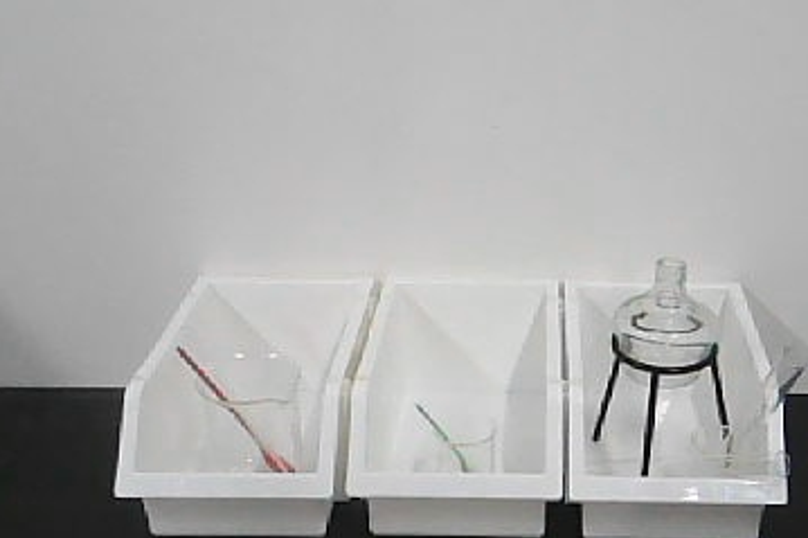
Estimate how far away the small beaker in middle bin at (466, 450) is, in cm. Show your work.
Edge pixels: (431, 450), (500, 450)
Real size ≈ 5.8 cm
Size in the image = 500 - 431 = 69 px
Focal length ≈ 1110 px
Depth = focal length × real size / size in the image = 1110 × 5.8 / 69 = 93.3 cm
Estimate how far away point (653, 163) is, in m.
0.924
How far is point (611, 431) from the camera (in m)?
0.947
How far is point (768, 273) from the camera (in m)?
0.959
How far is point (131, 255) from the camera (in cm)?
97.1
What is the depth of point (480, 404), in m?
0.993
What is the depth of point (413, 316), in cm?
97.4
